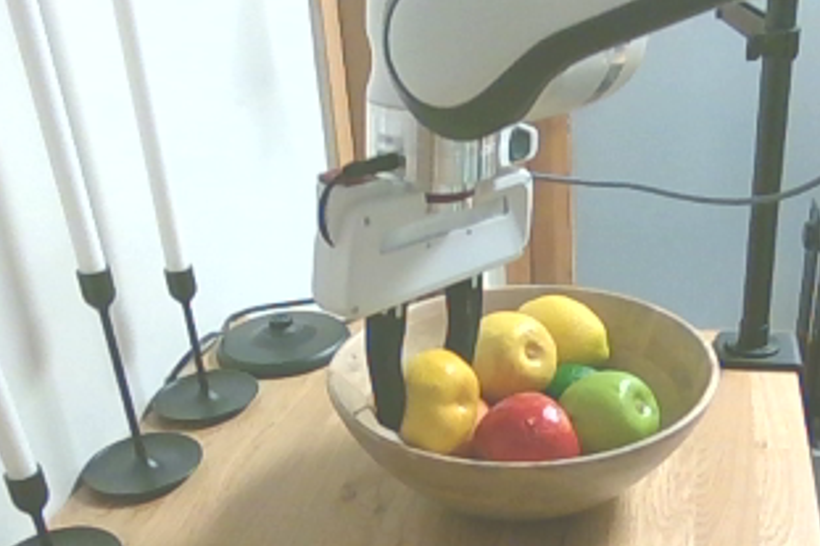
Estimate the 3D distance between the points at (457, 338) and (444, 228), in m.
0.10
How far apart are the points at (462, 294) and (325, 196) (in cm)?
16.3
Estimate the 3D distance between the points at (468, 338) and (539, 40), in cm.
30.5
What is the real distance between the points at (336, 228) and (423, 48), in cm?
15.0
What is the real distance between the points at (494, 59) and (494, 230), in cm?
24.4
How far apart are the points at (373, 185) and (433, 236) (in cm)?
6.1
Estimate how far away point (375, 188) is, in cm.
66.1
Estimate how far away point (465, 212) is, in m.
0.72
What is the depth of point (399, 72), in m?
0.54
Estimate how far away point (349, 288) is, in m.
0.65
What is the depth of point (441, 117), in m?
0.54
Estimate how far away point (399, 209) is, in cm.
66.4
